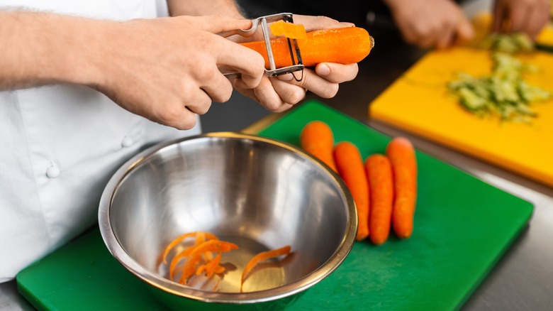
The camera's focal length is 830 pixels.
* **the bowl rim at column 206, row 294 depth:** 29 in.
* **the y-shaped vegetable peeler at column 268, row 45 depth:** 31 in.
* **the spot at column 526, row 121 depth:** 45 in.
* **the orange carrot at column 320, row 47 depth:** 32 in.
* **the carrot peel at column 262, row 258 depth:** 35 in.
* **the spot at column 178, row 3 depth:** 36 in.
